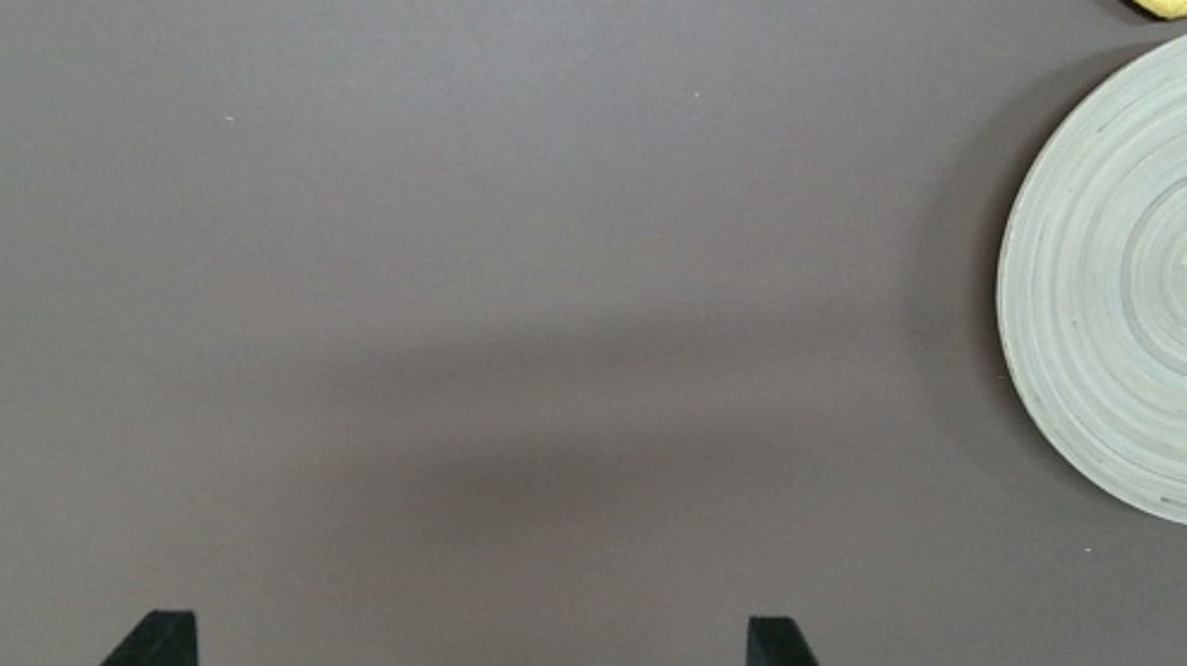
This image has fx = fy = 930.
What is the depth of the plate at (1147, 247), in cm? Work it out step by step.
True span ≈ 26.8 cm
Edge pixels: (1146, 53), (1146, 511)
Apparent span = 511 − 53 = 458 px
Distance = focal length × true span ÷ apparent span = 930 × 26.8 ÷ 458 = 54.4 cm
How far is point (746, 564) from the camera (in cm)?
59.3
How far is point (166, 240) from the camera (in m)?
0.570
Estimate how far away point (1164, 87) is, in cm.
51.7
